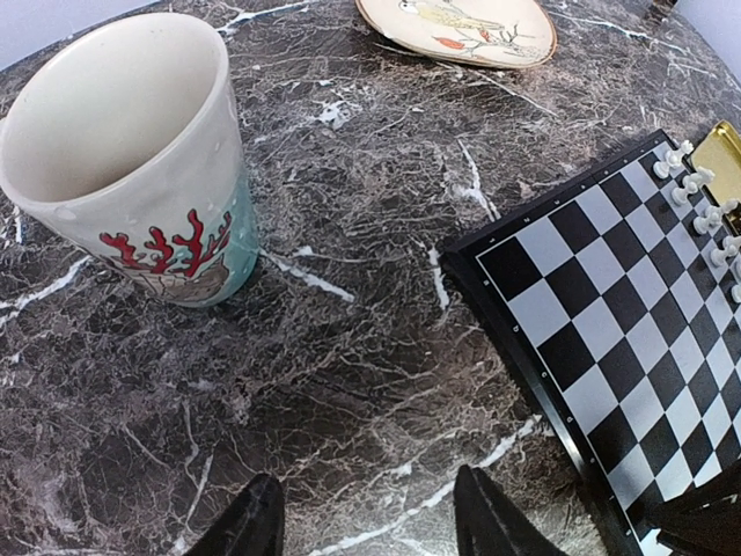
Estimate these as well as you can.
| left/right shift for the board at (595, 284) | 5.9 inches right |
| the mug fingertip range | 7.2 inches |
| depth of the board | 8.9 inches |
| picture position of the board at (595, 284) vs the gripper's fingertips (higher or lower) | higher |
